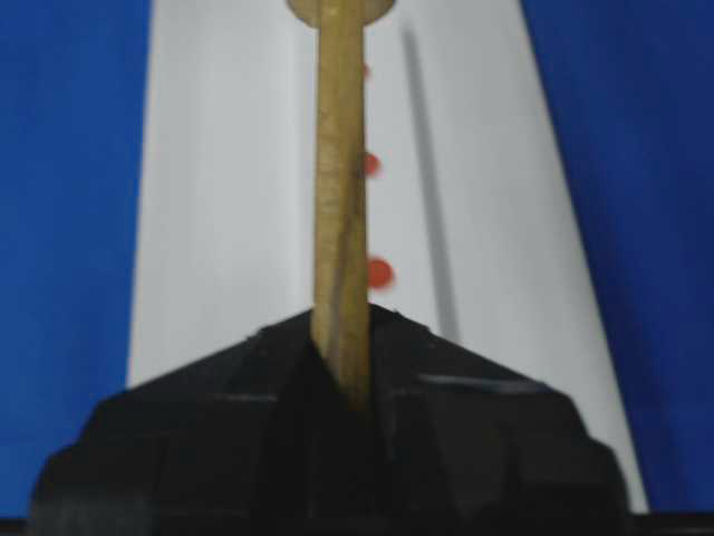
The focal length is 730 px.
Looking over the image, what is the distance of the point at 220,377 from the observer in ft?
0.296

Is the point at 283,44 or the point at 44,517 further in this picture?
the point at 283,44

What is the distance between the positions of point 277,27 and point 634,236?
22.9 cm

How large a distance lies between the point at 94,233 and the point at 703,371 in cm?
29.6

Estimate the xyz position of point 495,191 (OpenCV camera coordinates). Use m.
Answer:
(0.075, -0.045, 0.377)

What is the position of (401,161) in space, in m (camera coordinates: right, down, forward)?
(0.025, -0.059, 0.369)

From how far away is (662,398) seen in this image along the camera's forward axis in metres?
0.336

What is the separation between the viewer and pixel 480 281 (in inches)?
13.96

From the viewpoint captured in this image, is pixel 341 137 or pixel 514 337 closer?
pixel 341 137

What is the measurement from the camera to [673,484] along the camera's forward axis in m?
0.319

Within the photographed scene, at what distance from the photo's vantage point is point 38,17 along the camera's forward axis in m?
0.402

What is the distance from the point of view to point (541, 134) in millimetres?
396

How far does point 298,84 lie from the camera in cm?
39.7

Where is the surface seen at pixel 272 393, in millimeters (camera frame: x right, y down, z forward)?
(-9, 13, 84)

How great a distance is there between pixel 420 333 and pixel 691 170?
13.03 inches

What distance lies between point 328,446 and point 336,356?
0.050ft

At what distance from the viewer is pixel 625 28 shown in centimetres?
43.7

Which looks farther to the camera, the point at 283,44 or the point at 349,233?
the point at 283,44

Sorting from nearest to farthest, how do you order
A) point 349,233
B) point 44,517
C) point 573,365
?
point 44,517, point 349,233, point 573,365

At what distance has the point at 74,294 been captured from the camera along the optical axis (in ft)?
1.102

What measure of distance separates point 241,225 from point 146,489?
0.987 ft

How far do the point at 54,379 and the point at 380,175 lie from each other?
18.0 cm

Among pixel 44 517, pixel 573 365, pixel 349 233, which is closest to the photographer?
pixel 44 517
